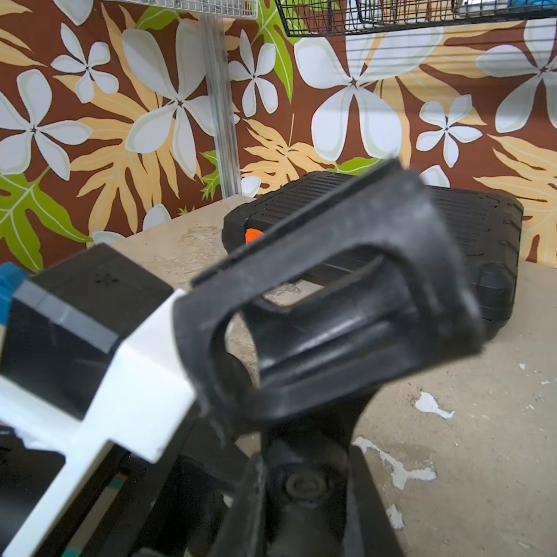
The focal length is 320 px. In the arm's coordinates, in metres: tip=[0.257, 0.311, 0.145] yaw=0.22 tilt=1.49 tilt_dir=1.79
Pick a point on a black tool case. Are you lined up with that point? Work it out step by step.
Black tool case: at (482, 216)
Going straight down, the gripper lands at: (299, 470)
Gap right in the image ≈ 0.234 m
Gap up in the image ≈ 0.346 m
Image right, in the arm's axes = (cos(yaw), sin(yaw)) = (cos(0.22), sin(0.22)) = (0.976, 0.218)
Image up, in the arm's axes = (-sin(yaw), cos(yaw)) = (-0.218, 0.976)
Move = gap right × image right + gap up × image up = 0.234 × (0.976, 0.218) + 0.346 × (-0.218, 0.976) = (0.153, 0.389) m
New position = tip + move = (0.257, 0.311) + (0.153, 0.389) = (0.410, 0.700) m
Length of the move = √(0.153² + 0.389²) = 0.418 m
Lined up (within 0.02 m)? 0.418 ≥ 0.02, so no
